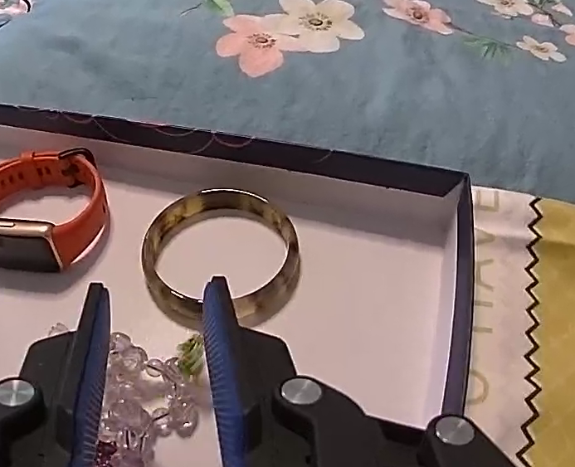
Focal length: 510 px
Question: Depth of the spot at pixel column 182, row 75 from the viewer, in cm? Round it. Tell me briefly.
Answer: It's roughly 41 cm from the lens.

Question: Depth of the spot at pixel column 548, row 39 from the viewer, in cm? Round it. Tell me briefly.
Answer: It's roughly 51 cm from the lens.

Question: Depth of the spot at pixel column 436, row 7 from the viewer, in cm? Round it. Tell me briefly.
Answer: It's roughly 54 cm from the lens.

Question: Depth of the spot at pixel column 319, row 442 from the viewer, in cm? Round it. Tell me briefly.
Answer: It's roughly 7 cm from the lens.

